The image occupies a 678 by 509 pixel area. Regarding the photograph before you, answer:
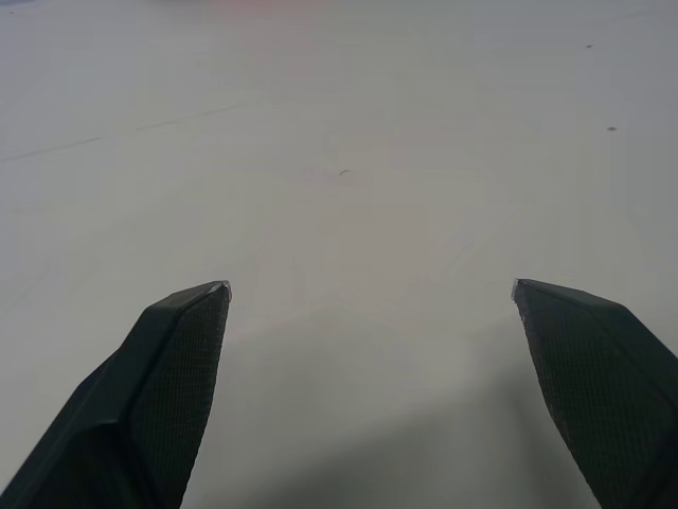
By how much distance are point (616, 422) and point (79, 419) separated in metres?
0.082

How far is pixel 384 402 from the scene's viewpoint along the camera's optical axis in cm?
10.8

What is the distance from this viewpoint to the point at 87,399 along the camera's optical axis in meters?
0.060

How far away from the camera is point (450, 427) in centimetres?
10.2

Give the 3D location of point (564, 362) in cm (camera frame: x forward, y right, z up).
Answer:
(8.2, 4.4, -2.1)

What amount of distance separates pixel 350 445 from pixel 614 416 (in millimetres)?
58

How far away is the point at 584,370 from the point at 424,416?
0.139ft

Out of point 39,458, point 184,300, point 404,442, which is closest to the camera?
point 39,458

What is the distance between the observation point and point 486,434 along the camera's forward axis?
9.9cm

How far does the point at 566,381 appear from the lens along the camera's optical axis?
0.267 ft

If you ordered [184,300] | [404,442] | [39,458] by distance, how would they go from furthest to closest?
1. [404,442]
2. [184,300]
3. [39,458]

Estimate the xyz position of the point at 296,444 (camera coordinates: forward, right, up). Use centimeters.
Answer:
(10.0, -1.0, -4.5)

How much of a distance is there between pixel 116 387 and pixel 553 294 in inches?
3.15

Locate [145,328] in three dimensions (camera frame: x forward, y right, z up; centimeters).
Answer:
(7.1, -3.3, -1.2)

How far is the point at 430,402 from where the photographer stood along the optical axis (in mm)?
107

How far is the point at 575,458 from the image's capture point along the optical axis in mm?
77

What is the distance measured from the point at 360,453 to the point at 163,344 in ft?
0.190

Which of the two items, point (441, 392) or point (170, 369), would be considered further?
point (441, 392)

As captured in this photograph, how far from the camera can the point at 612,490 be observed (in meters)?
0.068

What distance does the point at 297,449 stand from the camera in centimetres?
9.9

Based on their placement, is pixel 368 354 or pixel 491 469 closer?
pixel 491 469

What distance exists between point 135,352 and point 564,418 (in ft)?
0.262

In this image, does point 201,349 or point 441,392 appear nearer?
point 201,349
